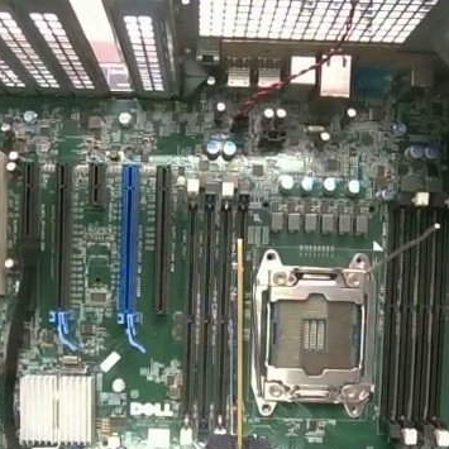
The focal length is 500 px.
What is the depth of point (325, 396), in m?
0.31
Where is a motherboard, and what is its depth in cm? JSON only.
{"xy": [264, 214], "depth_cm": 31.0}
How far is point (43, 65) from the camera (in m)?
0.26
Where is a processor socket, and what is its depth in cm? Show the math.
Position in the image: (313, 313)
Endpoints: (311, 402), (315, 267)
Size in pixels = sqrt((315 - 311)**2 + (402 - 267)**2) = 135 px
Physical size ~ 8.4 cm
Distance = focal length * physical size / size in pixels = 500 * 8.4 / 135 = 31.1 cm
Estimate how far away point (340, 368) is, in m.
0.31
